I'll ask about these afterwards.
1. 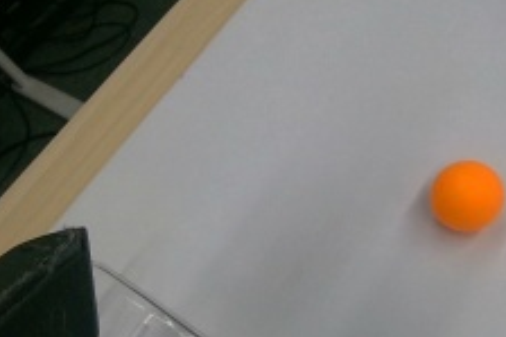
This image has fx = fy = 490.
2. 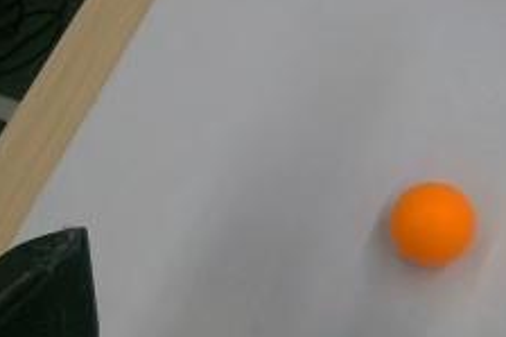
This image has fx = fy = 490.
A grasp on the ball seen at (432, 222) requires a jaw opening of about 41mm.
